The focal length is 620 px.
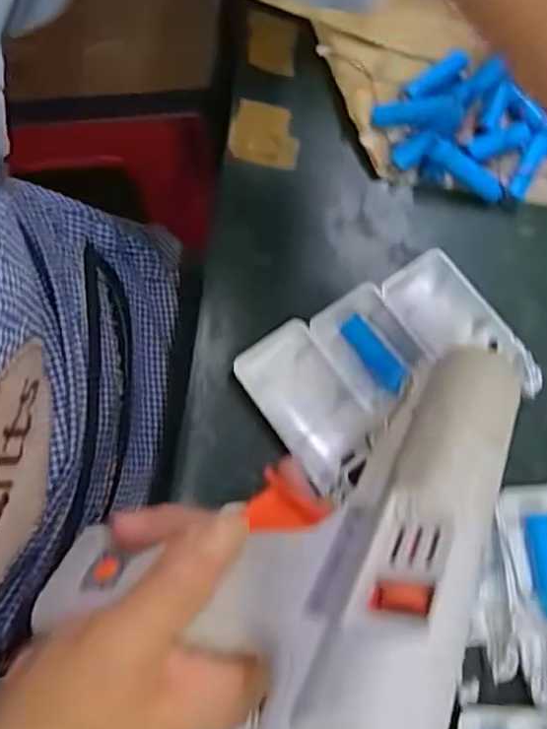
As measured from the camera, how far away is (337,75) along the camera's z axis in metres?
0.36

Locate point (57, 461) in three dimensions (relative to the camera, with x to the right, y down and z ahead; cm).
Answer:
(-10.9, 4.8, 33.7)

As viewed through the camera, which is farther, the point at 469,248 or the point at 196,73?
the point at 196,73

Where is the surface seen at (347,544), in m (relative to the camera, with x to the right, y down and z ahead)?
(0.026, 0.060, 0.214)

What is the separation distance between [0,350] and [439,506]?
171 millimetres

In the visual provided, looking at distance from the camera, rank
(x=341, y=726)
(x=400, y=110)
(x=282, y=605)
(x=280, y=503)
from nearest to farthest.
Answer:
(x=341, y=726) < (x=282, y=605) < (x=280, y=503) < (x=400, y=110)

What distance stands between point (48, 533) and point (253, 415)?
0.12 m

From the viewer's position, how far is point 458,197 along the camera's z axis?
36.5cm

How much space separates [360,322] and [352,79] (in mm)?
151

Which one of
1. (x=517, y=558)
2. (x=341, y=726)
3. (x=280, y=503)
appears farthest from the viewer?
(x=517, y=558)

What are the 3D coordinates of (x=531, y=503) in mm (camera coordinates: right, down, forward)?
(129, 69, 307)

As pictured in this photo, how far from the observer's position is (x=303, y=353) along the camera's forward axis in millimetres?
334

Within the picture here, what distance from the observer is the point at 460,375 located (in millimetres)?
253

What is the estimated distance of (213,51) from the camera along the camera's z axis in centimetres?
58.3

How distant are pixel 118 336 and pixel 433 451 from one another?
23.8 centimetres

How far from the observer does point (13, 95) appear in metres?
0.59

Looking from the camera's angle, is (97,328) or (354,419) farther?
(97,328)

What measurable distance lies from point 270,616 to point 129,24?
53.3cm

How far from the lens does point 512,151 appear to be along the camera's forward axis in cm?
36.7

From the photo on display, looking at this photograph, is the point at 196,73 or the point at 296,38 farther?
the point at 196,73

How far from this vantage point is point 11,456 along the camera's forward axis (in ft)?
0.93

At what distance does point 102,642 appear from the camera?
0.672ft

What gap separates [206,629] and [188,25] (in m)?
0.53
